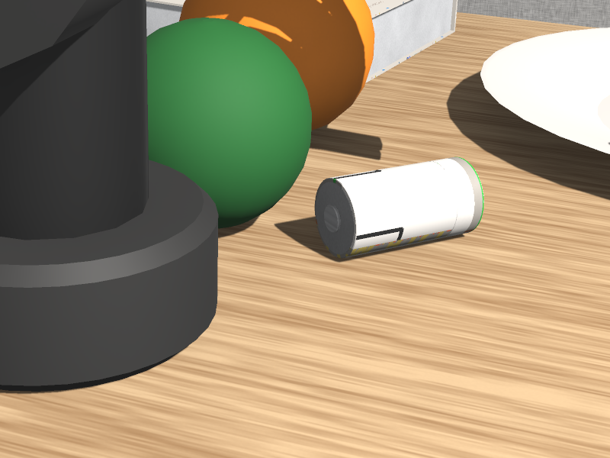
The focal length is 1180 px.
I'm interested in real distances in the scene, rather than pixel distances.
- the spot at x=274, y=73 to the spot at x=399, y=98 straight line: 7in
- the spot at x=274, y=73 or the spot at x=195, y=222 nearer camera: the spot at x=195, y=222
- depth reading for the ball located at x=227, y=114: 14in
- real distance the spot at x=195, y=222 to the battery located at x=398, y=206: 3in
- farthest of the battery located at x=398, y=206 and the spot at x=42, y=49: the battery located at x=398, y=206
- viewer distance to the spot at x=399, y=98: 21in
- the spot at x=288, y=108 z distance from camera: 14in
